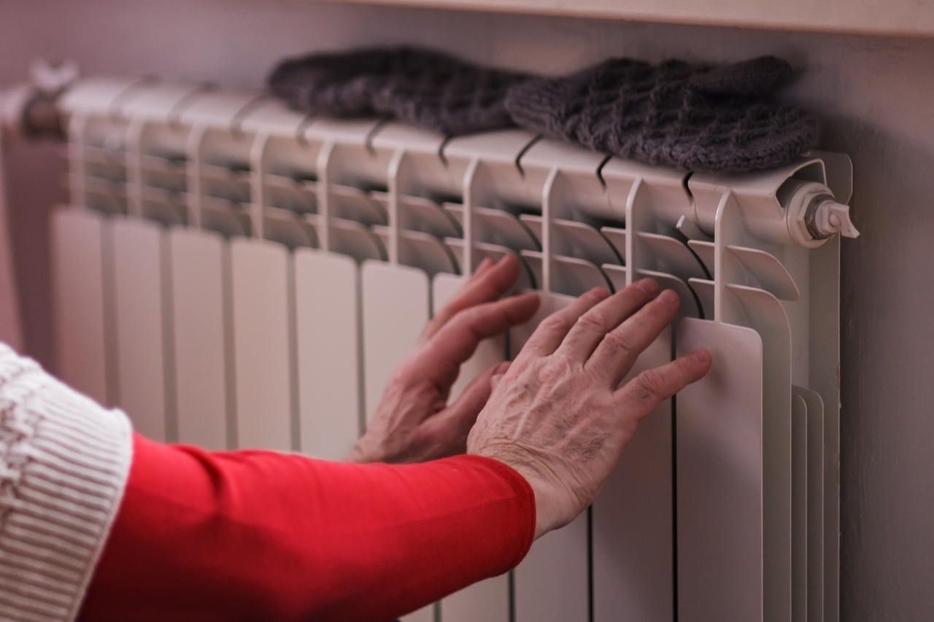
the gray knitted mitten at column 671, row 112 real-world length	9.0 inches.
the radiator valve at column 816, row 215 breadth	1.6 inches.
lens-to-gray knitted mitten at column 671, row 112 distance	44.6 inches.
